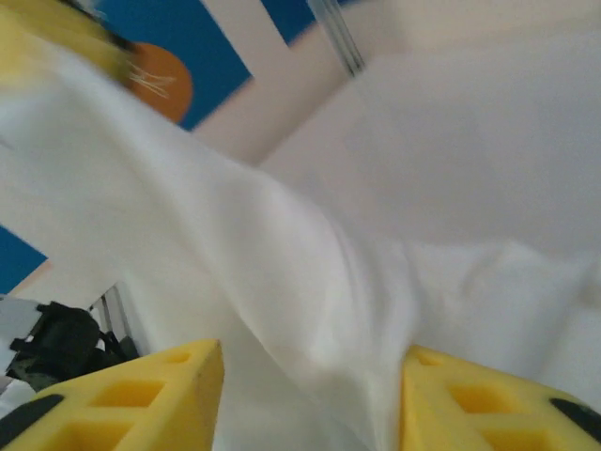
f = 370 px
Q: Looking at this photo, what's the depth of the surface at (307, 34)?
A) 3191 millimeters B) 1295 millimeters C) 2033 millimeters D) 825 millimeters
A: D)
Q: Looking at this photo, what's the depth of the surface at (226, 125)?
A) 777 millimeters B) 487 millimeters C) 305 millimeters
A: A)
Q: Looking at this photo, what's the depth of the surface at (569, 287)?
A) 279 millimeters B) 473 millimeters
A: A)
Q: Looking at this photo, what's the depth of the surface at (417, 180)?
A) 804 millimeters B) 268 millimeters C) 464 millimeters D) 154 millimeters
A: C)
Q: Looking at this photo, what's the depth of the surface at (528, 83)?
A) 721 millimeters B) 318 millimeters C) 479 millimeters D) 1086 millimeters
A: C)
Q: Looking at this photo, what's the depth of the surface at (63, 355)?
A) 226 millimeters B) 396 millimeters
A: B)
